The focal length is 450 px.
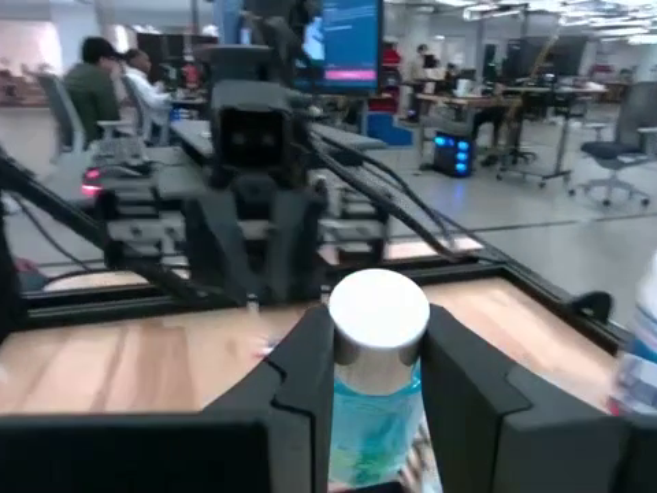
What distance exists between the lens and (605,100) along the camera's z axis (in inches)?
197.02

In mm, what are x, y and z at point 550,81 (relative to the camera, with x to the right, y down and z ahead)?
(2262, -1678, 4474)

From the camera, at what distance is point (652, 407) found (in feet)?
0.914

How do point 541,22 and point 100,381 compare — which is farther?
point 541,22

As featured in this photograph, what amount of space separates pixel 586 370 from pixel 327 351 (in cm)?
54.8

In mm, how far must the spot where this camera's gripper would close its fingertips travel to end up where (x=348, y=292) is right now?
11

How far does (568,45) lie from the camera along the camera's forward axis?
4.344m

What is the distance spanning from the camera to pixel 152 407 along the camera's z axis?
45.2 centimetres

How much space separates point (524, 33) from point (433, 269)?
5236 millimetres

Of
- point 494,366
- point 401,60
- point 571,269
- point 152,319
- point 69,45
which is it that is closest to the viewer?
point 494,366

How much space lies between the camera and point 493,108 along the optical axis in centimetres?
484.5

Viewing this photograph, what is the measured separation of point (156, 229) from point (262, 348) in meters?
0.314

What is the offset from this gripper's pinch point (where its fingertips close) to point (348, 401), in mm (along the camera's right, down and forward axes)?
(-7, 20, 3)

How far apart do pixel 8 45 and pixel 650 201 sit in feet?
21.155

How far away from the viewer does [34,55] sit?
4472mm

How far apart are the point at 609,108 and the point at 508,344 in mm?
5598

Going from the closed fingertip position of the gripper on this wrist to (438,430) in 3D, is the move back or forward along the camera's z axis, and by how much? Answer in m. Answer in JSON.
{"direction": "back", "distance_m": 0.023}

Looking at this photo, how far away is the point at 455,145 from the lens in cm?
490.2

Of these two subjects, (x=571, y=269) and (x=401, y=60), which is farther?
(x=401, y=60)

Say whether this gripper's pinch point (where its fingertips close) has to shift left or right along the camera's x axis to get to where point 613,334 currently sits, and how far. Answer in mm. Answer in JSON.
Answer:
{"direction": "right", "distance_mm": 354}

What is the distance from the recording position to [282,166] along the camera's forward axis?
28.5 cm

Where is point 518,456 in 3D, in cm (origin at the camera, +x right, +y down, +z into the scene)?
(2.4, 2.7, 5.6)

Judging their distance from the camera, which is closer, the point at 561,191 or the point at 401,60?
the point at 561,191

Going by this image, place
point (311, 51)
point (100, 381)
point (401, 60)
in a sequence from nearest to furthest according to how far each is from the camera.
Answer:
1. point (100, 381)
2. point (311, 51)
3. point (401, 60)

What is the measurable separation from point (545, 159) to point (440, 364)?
569.2cm

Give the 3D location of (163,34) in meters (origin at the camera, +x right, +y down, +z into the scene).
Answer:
(-1.638, -2.100, 4.414)

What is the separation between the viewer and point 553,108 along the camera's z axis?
4.680m
